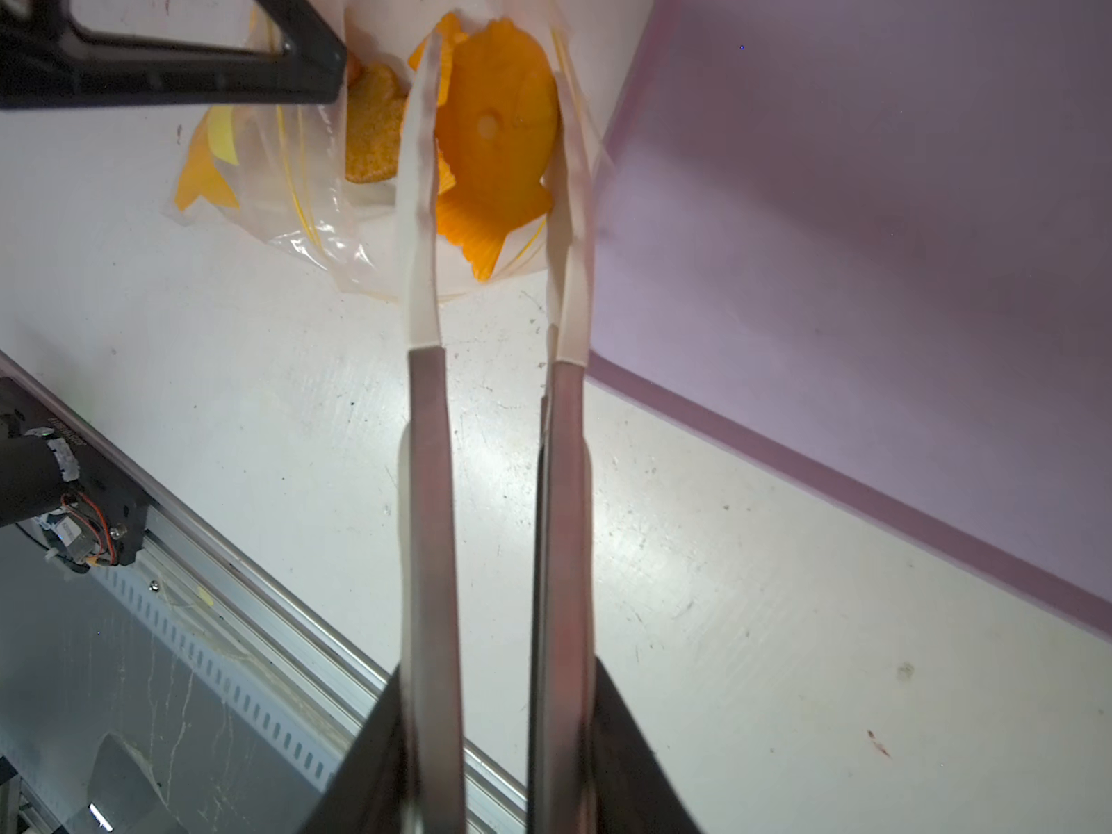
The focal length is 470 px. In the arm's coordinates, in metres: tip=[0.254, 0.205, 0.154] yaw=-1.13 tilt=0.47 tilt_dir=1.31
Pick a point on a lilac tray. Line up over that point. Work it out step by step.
Lilac tray: pixel (894, 258)
Going straight down, the gripper lands at: (509, 682)
Gap right in the image ≈ 0.099 m
Gap up in the image ≈ 0.092 m
Image right, in the arm's axes = (cos(yaw), sin(yaw)) = (cos(-1.13), sin(-1.13)) = (0.427, -0.904)
Image up, in the arm's axes = (-sin(yaw), cos(yaw)) = (0.904, 0.427)
Move = gap right × image right + gap up × image up = 0.099 × (0.427, -0.904) + 0.092 × (0.904, 0.427) = (0.125, -0.050) m
New position = tip + move = (0.254, 0.205) + (0.125, -0.050) = (0.379, 0.155) m
Length of the move = √(0.125² + (-0.050)²) = 0.135 m
Already lined up (within 0.02 m)? 0.135 ≥ 0.02, so no
